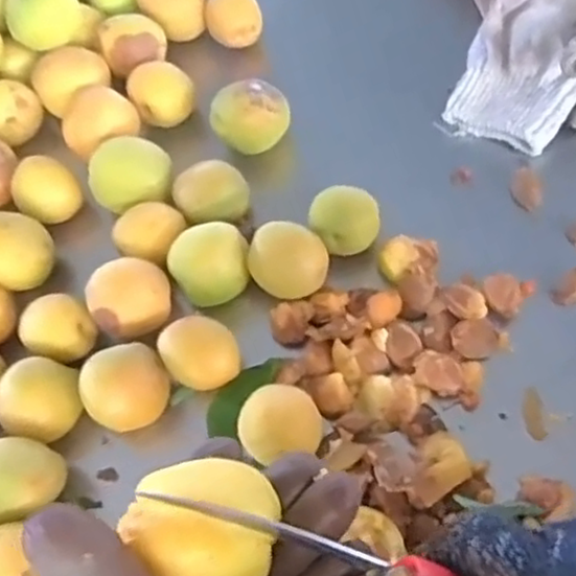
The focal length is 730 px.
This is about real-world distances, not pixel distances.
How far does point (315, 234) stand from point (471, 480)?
0.511 feet

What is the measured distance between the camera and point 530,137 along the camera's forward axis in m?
0.440

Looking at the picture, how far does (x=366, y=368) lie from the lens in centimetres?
38.3

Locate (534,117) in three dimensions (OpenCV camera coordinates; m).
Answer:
(0.154, -0.106, 0.445)

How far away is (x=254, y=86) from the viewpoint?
45.5cm

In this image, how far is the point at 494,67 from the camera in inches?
18.45

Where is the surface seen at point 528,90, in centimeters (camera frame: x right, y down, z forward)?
(15.3, -12.5, 45.5)

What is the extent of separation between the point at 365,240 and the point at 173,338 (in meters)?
0.119

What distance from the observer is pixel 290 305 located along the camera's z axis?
40.6 cm

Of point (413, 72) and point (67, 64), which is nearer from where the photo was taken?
point (67, 64)

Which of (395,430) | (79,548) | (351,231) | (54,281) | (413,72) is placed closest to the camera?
(79,548)

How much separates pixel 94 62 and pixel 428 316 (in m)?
0.271

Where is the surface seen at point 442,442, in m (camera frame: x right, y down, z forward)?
(0.078, 0.078, 0.354)

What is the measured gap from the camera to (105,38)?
49.8 cm

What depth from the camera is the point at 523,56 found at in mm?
460

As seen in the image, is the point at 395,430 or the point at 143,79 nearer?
the point at 395,430

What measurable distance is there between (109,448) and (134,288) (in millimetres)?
87

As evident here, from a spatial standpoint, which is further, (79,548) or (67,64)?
(67,64)

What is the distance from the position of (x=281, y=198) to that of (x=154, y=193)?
0.308 feet

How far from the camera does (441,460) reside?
34.8cm

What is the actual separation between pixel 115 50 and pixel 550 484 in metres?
0.378

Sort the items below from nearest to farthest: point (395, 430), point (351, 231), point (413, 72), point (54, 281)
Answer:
point (395, 430) < point (351, 231) < point (54, 281) < point (413, 72)

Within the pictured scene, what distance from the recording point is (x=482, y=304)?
1.285 feet
